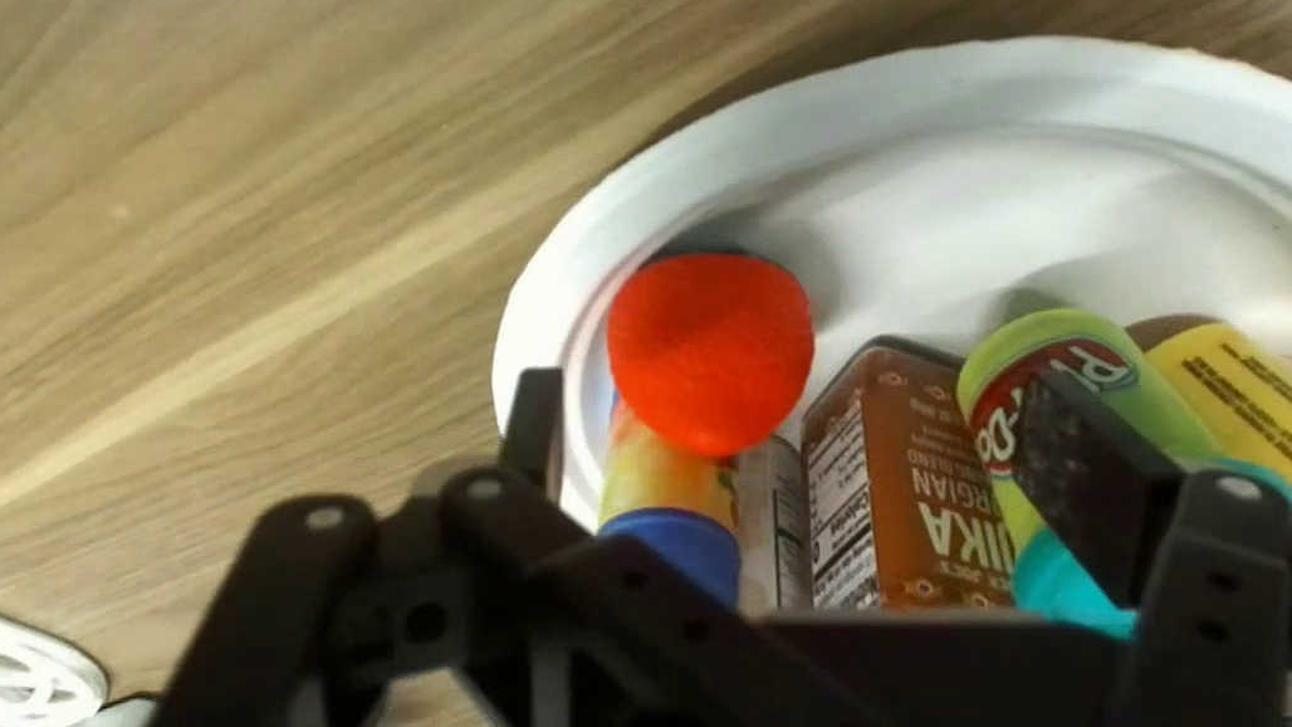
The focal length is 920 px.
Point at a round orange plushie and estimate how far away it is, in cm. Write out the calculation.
Position in the image: (710, 322)
Edge pixels: (608, 354), (812, 354)
Span in the image = 812 - 608 = 204 px
Physical span ≈ 4.3 cm
Depth = focal length · physical span / span in the image = 920 · 4.3 / 204 = 19.4 cm
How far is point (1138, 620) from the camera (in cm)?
8.7
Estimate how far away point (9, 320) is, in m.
0.264
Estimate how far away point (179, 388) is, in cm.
27.6
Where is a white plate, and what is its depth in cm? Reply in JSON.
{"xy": [973, 177], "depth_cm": 19.1}
